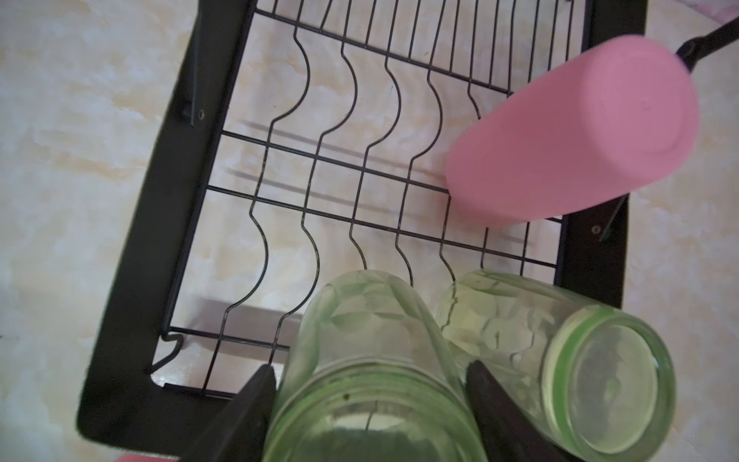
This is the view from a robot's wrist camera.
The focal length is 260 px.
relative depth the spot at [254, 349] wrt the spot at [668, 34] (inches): -4
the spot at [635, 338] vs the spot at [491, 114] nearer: spot at [635, 338]
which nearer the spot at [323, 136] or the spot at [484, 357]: spot at [484, 357]
